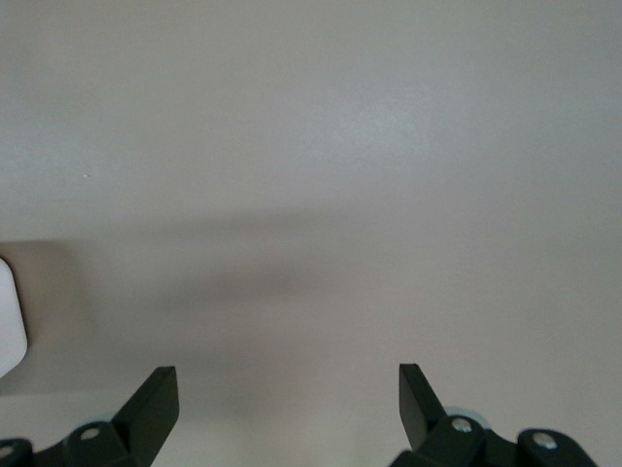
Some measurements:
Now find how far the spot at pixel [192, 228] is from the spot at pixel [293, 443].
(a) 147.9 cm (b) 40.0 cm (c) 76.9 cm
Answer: b
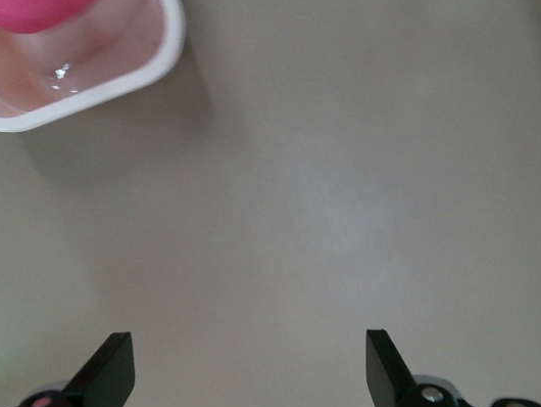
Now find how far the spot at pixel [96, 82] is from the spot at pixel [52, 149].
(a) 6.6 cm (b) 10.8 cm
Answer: b
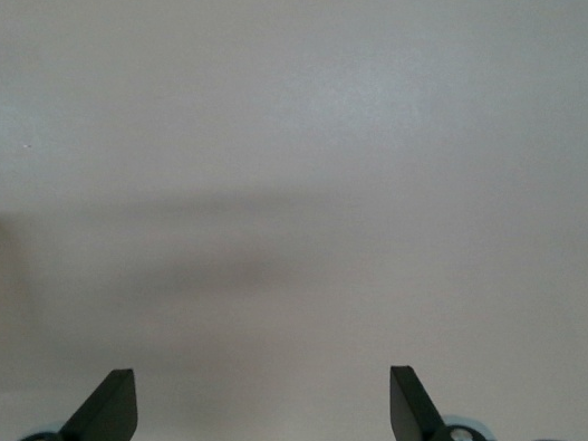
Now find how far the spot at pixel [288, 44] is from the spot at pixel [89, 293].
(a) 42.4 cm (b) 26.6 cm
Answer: a
